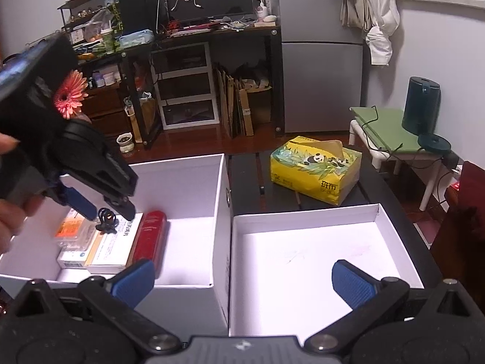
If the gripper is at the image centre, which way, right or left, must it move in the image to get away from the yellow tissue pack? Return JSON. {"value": "left"}
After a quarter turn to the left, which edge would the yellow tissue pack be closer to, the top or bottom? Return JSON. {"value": "top"}
